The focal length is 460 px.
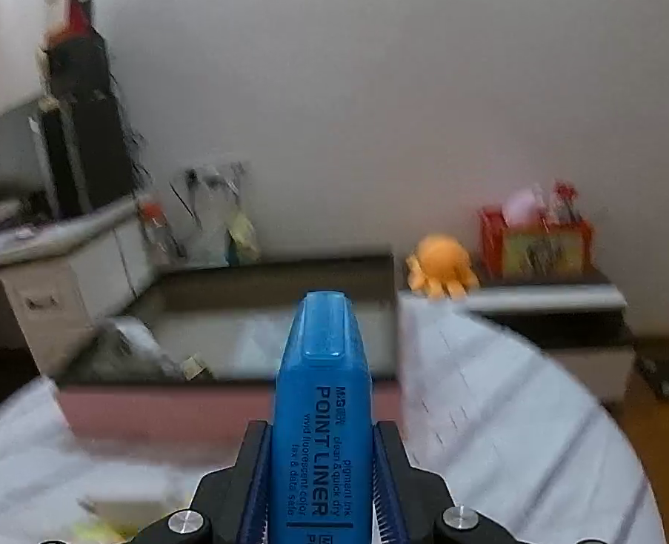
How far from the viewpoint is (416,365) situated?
14.62 inches

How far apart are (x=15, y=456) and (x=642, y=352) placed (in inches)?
73.28

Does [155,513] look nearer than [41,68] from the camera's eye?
Yes

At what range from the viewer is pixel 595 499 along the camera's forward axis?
8.35 inches

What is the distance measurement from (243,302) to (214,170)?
1064mm

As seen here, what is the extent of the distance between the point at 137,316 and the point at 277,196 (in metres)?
1.060

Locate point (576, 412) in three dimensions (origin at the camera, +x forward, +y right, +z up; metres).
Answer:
(0.287, 0.177, -0.097)

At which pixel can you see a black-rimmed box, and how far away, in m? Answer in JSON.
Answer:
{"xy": [253, 273], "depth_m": 0.505}

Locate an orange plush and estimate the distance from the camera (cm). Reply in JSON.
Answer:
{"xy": [443, 266], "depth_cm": 117.8}

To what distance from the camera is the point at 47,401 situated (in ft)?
1.205

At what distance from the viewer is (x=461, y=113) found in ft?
4.301

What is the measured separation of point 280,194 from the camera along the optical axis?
1471 mm

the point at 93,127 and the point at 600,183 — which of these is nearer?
the point at 93,127

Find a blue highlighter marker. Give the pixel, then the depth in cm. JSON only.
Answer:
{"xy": [321, 473], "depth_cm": 9.4}

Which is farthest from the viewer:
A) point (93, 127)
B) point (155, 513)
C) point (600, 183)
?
point (600, 183)

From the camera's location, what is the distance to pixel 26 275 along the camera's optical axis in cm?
106.4

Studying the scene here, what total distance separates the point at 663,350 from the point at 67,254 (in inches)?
80.78

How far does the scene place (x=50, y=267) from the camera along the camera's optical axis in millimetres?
1048

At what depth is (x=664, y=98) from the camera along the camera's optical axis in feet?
3.848

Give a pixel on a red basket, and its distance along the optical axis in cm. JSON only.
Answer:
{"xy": [539, 244], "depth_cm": 120.4}

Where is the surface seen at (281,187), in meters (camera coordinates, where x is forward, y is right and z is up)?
(1.463, -0.171, 0.277)
